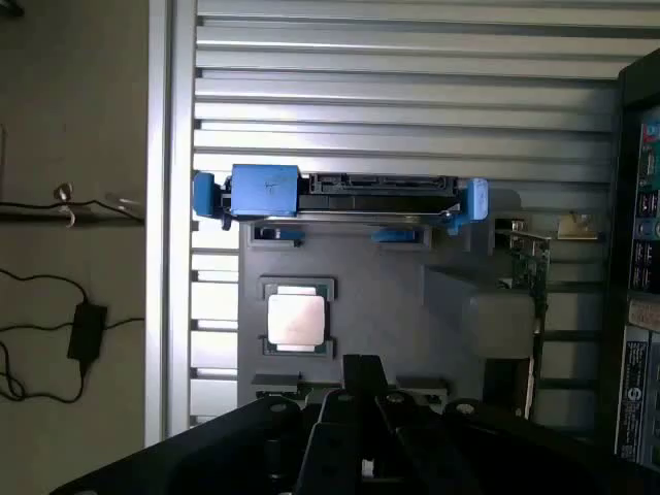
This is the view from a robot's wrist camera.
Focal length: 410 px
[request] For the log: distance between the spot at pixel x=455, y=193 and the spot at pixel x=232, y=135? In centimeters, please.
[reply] ~21.4 centimeters.
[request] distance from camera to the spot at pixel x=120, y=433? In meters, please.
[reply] ~1.200 meters.
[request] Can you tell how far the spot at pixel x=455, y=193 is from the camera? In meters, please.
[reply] ~0.163 meters.
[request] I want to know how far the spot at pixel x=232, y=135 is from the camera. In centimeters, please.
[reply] ~32.1 centimeters.
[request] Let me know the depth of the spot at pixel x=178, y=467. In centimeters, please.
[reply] ~7.7 centimeters.
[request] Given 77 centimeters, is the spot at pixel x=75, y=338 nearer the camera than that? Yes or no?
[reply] No.
